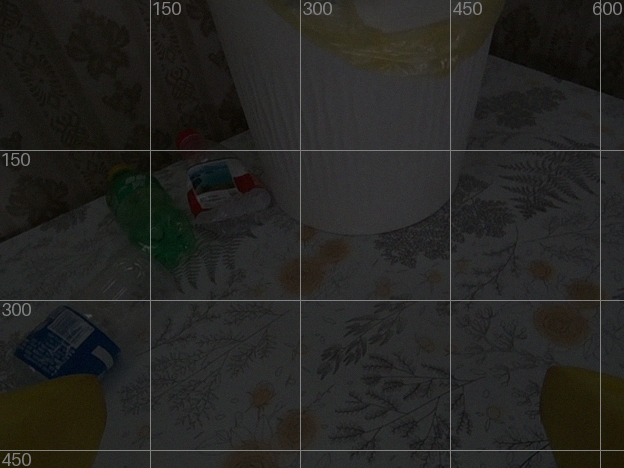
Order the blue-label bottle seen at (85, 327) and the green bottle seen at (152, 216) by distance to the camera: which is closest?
blue-label bottle
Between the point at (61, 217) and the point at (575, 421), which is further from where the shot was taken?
point at (61, 217)
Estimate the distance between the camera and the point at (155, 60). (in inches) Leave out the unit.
20.2
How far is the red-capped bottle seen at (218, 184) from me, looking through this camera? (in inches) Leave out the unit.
18.2
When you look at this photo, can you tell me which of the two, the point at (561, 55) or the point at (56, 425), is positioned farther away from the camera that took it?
point at (561, 55)
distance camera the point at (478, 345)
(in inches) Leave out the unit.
13.3
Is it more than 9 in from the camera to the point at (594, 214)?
Yep
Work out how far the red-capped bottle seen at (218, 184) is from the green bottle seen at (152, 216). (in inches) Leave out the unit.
3.3
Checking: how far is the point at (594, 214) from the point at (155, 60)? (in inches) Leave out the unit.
19.9
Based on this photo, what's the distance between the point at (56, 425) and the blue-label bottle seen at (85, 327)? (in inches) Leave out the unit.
10.8
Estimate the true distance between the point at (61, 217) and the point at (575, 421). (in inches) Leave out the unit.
22.2
